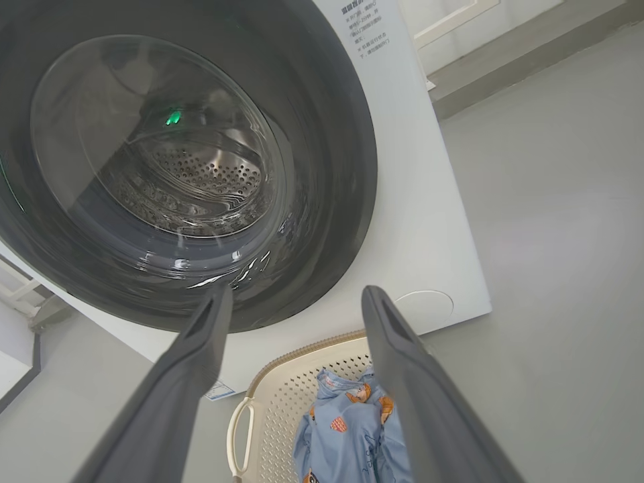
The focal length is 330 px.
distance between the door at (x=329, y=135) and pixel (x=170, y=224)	11.7 inches
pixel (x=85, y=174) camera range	15.9 inches
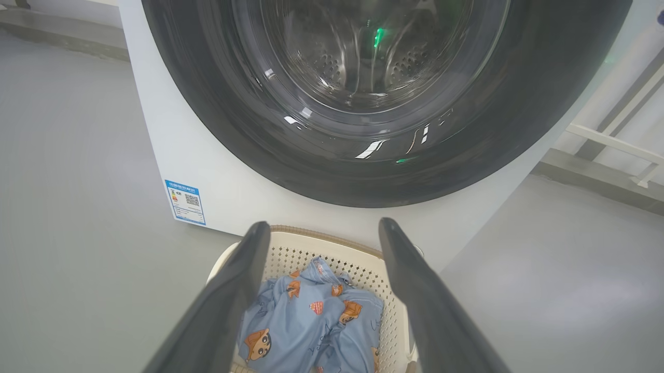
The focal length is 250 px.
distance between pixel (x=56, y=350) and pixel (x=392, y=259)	22.1 inches
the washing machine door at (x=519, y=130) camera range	11.4 inches
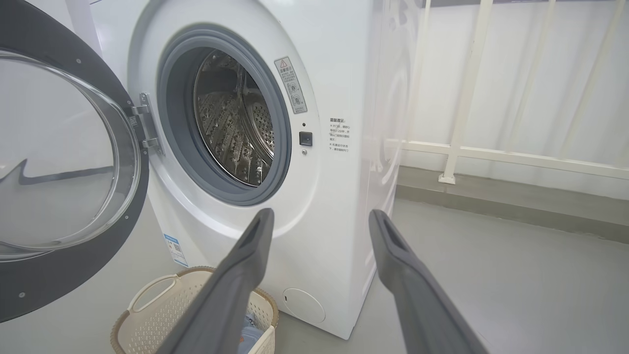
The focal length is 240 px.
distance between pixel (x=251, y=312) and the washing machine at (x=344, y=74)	20.9 inches
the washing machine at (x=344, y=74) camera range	12.1 inches
